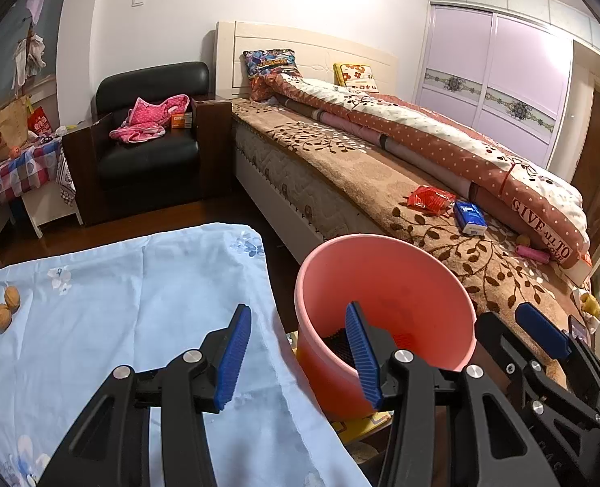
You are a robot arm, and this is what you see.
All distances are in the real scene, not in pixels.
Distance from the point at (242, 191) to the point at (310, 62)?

121.8 centimeters

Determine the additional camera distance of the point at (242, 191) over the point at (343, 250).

105.8 centimeters

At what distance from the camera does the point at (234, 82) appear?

144.0 centimeters

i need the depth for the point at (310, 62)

158.8 centimeters

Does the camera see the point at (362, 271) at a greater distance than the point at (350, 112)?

no

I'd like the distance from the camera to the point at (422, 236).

41.1 centimeters

